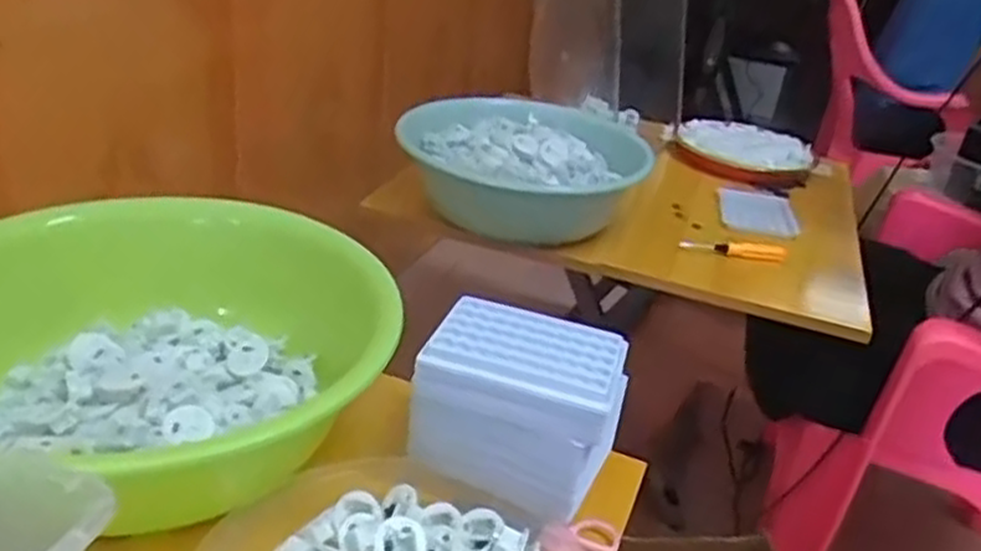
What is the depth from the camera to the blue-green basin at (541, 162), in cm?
98.4
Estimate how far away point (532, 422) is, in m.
0.538
